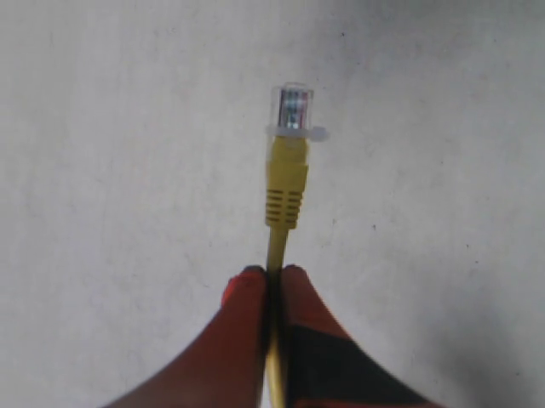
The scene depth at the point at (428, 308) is 19.9 cm.
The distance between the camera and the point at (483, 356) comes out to 19.6 cm.
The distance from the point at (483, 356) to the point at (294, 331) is 15.5 cm.
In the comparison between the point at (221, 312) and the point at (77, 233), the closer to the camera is the point at (221, 312).
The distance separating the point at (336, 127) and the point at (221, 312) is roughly 13.2 cm.
